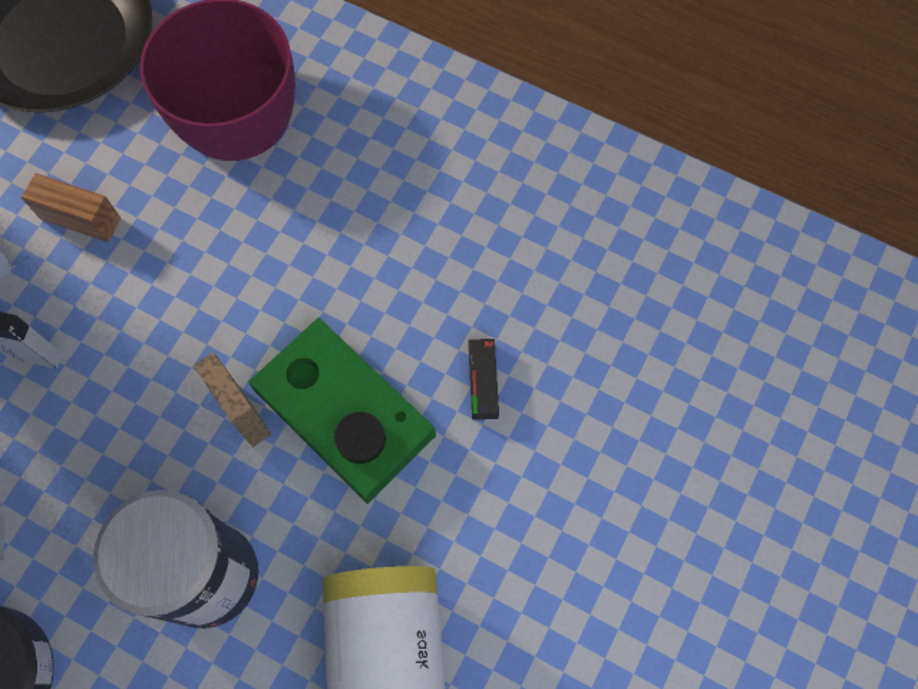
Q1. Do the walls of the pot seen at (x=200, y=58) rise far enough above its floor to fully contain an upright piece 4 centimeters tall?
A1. Yep.

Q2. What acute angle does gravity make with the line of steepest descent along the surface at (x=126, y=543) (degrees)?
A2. 90

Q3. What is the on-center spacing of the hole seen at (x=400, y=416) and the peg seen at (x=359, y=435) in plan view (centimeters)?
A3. 3

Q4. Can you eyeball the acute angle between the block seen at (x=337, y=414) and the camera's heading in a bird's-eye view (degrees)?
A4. 46

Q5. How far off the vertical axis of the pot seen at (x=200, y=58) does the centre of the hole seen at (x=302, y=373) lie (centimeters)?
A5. 23

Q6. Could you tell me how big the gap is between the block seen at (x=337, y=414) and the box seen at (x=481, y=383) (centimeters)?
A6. 3

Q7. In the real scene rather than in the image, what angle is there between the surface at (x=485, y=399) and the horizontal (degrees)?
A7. 0

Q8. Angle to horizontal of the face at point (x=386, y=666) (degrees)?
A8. 5

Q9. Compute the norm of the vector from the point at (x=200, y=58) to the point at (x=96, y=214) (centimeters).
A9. 15

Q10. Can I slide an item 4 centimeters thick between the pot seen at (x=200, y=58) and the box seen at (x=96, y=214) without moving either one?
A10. Yep.

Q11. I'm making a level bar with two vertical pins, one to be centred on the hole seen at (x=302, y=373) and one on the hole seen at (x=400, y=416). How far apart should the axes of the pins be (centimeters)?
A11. 7

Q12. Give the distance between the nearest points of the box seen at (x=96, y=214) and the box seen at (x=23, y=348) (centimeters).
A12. 9

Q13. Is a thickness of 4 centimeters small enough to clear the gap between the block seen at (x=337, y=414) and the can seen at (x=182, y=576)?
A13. Yep.

